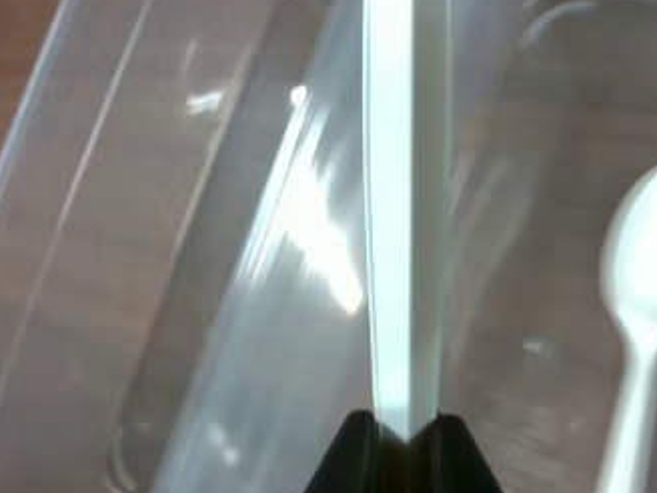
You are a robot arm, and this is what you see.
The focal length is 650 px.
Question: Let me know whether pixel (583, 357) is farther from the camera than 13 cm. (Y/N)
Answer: Y

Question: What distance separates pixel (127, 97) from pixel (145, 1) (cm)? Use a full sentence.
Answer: distance from pixel (127, 97) to pixel (145, 1) is roughly 4.3 cm

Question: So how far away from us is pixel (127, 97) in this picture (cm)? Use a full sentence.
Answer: The distance between the lens and pixel (127, 97) is 29.6 cm.

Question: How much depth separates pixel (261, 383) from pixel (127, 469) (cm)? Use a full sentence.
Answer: The extra depth of pixel (127, 469) over pixel (261, 383) is 10.7 cm.

